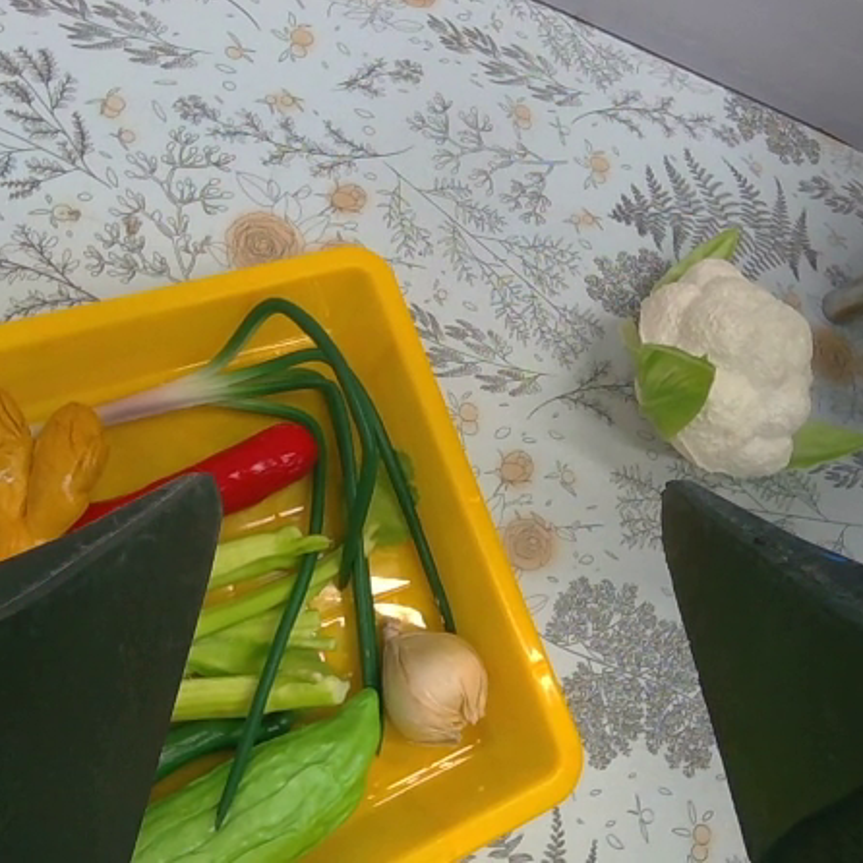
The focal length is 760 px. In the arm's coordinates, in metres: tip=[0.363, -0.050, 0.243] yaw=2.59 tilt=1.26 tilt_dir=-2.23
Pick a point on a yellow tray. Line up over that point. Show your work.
Yellow tray: at (436, 803)
Going straight down, the gripper lands at: (292, 603)
Gap right in the picture ≈ 0.062 m
Gap up in the picture ≈ -0.078 m
Picture right, in the arm's axes = (cos(yaw), sin(yaw)) = (cos(2.59), sin(2.59)) = (-0.852, 0.524)
Picture up, in the arm's axes = (-sin(yaw), cos(yaw)) = (-0.524, -0.852)
Move = gap right × picture right + gap up × picture up = 0.062 × (-0.852, 0.524) + (-0.078) × (-0.524, -0.852) = (-0.012, 0.099) m
Target = tip + move = (0.363, -0.050) + (-0.012, 0.099) = (0.351, 0.049) m
Length of the move = √((-0.012)² + 0.099²) = 0.100 m
Lined up before the move (within 0.02 m)? 0.100 ≥ 0.02, so no
